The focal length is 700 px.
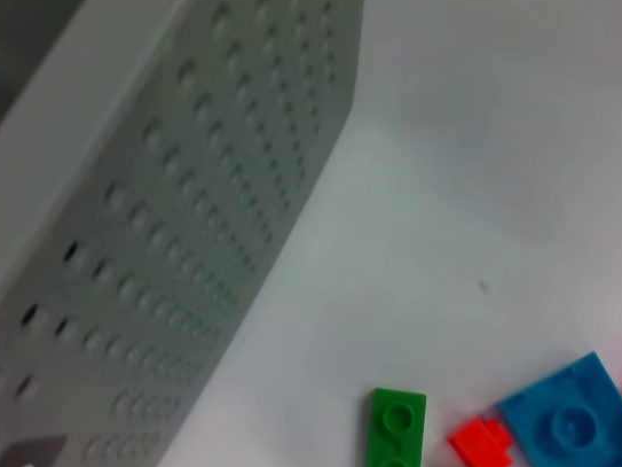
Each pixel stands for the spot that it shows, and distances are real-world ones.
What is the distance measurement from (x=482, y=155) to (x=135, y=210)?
0.500 feet

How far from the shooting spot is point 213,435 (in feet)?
0.704

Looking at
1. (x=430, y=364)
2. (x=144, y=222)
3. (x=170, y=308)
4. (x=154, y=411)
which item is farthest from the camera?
(x=430, y=364)

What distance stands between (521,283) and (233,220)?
10.8cm

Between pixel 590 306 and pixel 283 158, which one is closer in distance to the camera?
pixel 283 158

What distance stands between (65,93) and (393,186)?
16.7 cm

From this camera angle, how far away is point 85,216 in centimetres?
9.4

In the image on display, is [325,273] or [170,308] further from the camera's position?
[325,273]

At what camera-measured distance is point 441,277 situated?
223mm

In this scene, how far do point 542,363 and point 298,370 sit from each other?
75 mm

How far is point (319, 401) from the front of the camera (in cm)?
21.6

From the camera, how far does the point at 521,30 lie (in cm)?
24.3

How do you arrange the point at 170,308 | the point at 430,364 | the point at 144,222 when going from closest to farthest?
1. the point at 144,222
2. the point at 170,308
3. the point at 430,364

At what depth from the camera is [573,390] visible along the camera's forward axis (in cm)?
20.4

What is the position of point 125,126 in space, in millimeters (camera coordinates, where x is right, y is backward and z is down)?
(-25, -93, -14)

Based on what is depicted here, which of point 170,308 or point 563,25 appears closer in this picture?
point 170,308

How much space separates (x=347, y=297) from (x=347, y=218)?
0.087 ft

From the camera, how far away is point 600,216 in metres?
0.226

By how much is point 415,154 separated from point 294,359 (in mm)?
79

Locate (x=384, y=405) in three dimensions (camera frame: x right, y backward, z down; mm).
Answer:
(22, -206, 51)

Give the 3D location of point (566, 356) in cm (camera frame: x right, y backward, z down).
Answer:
(7.8, -21.5, 3.7)

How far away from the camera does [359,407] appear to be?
21.4 cm

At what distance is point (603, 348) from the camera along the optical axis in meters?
0.215
